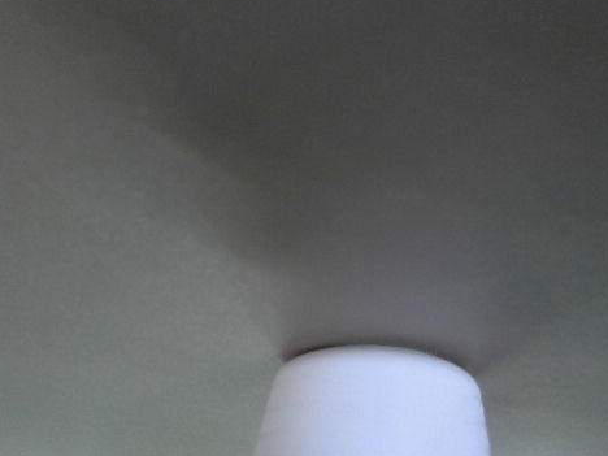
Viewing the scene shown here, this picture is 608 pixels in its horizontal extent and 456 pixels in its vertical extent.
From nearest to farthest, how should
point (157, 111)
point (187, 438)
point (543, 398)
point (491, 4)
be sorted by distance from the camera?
point (491, 4), point (157, 111), point (543, 398), point (187, 438)

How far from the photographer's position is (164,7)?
0.211ft

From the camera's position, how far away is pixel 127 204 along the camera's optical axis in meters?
0.102

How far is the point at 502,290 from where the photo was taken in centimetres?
11.6

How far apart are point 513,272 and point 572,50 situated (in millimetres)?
54

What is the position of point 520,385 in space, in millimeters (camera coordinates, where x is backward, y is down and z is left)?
(-171, 46, -63)

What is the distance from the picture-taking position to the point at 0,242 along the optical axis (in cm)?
12.0

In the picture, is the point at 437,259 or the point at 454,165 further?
the point at 437,259

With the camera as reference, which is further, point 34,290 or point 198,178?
point 34,290

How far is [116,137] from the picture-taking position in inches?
3.37

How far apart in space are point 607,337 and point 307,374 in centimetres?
7.2

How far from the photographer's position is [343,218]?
0.322 feet

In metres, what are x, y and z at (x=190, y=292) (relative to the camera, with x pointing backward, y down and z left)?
(-0.133, 0.014, 0.025)

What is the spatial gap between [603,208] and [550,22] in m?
0.038

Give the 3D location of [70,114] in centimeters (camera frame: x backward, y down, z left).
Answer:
(-8.2, -1.5, 3.1)

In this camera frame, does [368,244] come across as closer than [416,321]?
Yes

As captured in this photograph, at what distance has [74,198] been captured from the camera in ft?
0.335

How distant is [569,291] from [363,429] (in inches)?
2.18

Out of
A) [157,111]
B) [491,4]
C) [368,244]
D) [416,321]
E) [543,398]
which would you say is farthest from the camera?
[543,398]

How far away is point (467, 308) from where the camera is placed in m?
0.125

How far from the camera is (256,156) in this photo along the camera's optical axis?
86 millimetres

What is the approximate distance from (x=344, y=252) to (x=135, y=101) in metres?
0.046

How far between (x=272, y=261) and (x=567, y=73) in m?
0.065
